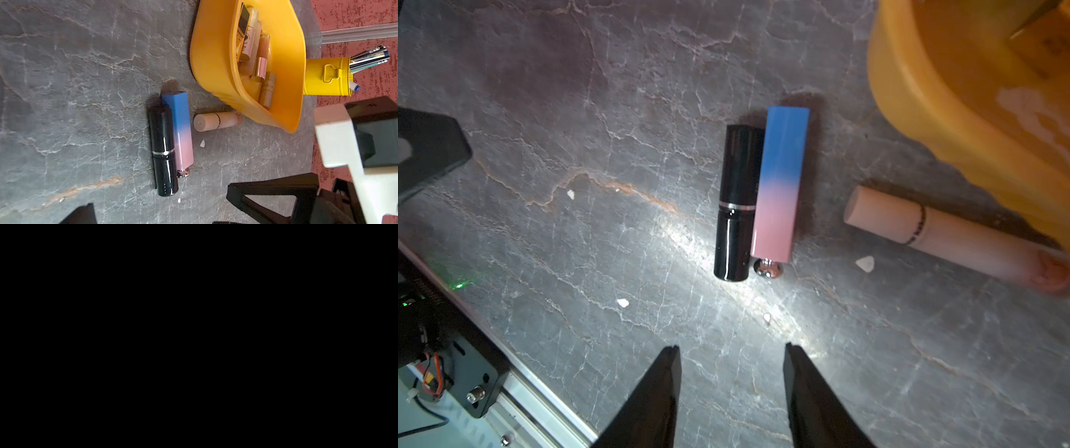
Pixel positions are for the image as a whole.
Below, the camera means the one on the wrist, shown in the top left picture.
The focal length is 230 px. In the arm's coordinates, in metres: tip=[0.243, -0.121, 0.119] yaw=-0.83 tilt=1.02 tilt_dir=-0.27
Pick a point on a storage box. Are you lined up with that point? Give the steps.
Storage box: pixel (216, 32)
Spot straight below the gripper: (77, 164)
Offset right in the picture ≈ 0.108 m
Offset up in the picture ≈ 0.099 m
Picture right, in the arm's axes = (cos(yaw), sin(yaw)) = (cos(-0.83), sin(-0.83)) = (0.675, -0.738)
Picture up, in the arm's axes = (-sin(yaw), cos(yaw)) = (0.738, 0.675)
Move = offset right · picture right + offset up · picture up = 0.108 · (0.675, -0.738) + 0.099 · (0.738, 0.675) = (0.146, -0.013) m
Target = tip + move = (0.243, -0.121) + (0.146, -0.013) = (0.389, -0.134) m
Length of the move = √(0.146² + (-0.013)²) = 0.147 m
Lined up (within 0.02 m)? 0.147 ≥ 0.02, so no
